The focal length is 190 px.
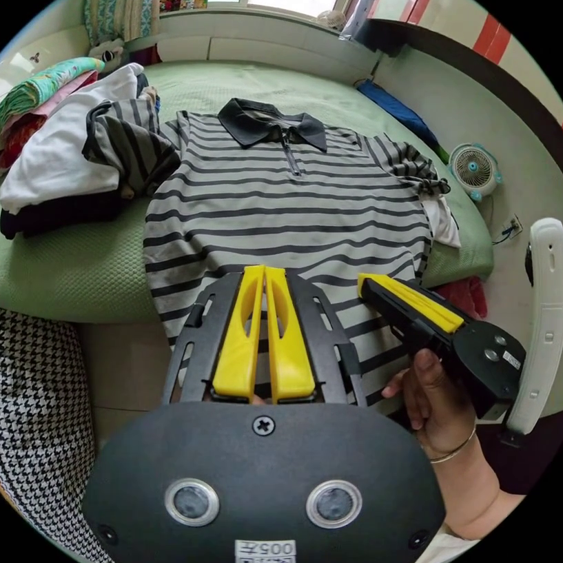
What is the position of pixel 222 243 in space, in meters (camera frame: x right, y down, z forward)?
(-0.075, -0.049, 0.238)

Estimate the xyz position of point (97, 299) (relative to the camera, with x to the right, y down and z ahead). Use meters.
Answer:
(-0.261, 0.027, 0.195)

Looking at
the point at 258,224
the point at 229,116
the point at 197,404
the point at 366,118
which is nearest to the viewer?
the point at 197,404

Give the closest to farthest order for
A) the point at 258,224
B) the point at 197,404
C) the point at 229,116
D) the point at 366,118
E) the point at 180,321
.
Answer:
the point at 197,404
the point at 180,321
the point at 258,224
the point at 229,116
the point at 366,118

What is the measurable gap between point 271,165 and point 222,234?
176mm

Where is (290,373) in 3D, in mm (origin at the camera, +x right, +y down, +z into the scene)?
(4, 35, 68)

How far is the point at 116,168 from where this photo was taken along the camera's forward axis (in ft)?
0.557

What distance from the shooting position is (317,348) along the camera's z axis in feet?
0.254

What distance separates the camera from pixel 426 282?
386 mm

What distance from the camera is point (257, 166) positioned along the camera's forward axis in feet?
1.011

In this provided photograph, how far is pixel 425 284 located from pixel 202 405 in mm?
501

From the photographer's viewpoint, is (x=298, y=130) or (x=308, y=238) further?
(x=298, y=130)

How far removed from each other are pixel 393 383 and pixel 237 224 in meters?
0.264

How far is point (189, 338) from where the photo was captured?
75 mm

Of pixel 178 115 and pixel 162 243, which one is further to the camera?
pixel 178 115

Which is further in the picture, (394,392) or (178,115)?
(178,115)

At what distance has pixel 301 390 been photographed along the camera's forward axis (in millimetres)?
63

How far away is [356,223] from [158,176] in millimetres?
328

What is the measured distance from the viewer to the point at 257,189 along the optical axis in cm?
28.4

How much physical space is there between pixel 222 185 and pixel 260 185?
0.060 meters

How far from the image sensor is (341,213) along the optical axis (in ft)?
1.008

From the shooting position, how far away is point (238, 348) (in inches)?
2.96

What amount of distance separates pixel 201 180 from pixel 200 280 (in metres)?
0.167
